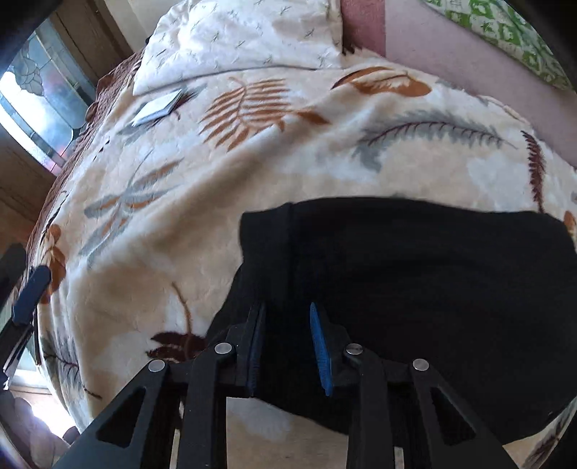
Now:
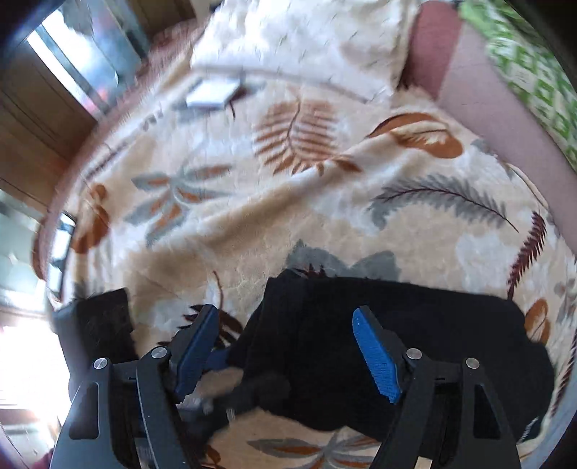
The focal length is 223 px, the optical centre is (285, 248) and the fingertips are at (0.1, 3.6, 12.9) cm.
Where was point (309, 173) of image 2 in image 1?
[268, 131]
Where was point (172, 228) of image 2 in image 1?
[114, 238]
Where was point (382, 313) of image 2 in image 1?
[411, 269]
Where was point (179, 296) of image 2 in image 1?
[135, 325]
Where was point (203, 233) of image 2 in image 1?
[147, 232]
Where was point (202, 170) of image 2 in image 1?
[150, 176]
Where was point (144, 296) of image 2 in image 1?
[95, 334]
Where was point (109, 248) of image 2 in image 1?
[66, 290]
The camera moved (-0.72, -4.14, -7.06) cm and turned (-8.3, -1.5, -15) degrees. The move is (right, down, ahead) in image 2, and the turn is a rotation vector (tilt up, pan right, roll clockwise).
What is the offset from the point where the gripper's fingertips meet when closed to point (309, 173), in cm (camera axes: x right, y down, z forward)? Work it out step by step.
Same point in image 1: (268, 131)
Lens distortion: too large to triangulate
Estimated depth ≈ 22.1 cm
Right of the camera ≈ 2.5 cm
Down from the camera ≈ -7.8 cm
From the fingertips = (right, down, depth) − fingertips = (2.5, -7.8, 22.1) − (0.1, 3.6, 12.9) = (2.4, -11.4, 9.2) cm
Between the fingers? no
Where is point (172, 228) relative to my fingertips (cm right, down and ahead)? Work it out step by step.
Same point in image 1: (114, 238)
Lens distortion: too large to triangulate
Estimated depth ≈ 20.6 cm
Right of the camera ≈ -11.6 cm
Down from the camera ≈ -2.0 cm
From the fingertips = (right, down, depth) − fingertips = (-11.6, -2.0, 20.6) − (0.1, 3.6, 12.9) = (-11.7, -5.6, 7.7) cm
Between the fingers? no
